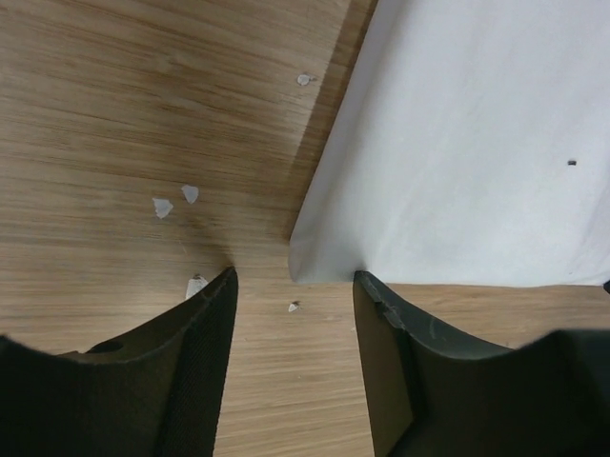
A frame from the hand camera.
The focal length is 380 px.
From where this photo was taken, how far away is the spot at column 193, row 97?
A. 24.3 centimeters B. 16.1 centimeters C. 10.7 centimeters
C
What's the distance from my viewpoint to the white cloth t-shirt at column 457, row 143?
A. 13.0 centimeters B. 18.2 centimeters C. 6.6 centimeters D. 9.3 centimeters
A
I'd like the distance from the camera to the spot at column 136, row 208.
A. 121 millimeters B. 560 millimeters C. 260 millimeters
A
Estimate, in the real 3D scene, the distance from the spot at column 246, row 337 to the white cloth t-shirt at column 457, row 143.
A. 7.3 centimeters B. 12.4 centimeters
B
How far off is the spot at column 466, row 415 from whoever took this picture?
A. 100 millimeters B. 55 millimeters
B
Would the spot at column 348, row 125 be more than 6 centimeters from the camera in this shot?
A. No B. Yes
B
